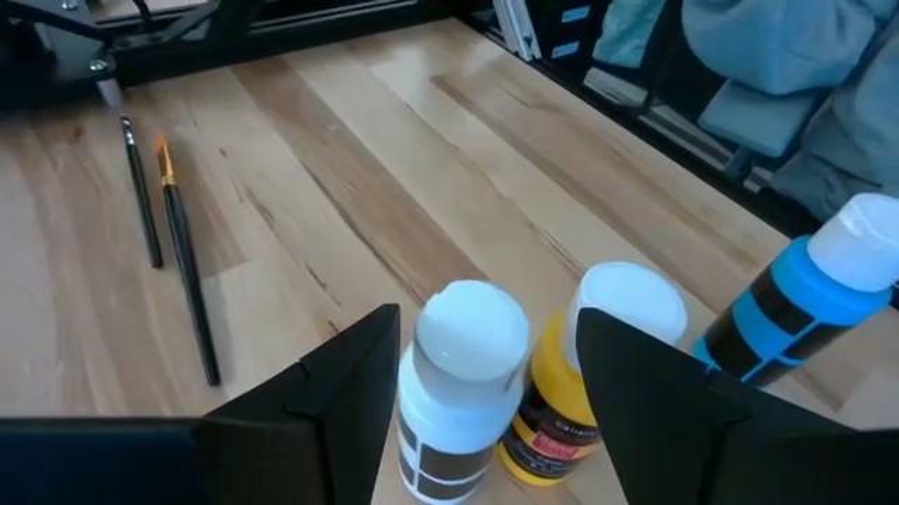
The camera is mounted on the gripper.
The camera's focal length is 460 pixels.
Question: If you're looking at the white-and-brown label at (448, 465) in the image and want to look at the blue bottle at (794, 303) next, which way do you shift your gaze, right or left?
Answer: right

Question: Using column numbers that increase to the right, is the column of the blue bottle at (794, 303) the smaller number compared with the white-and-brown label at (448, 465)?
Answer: no

